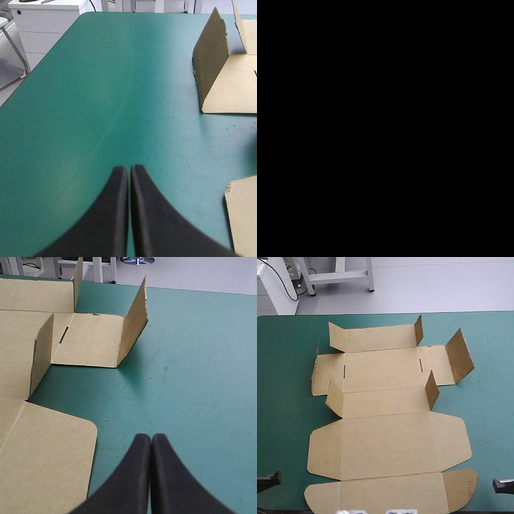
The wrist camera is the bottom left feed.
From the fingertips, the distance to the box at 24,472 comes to 22.4 centimetres.
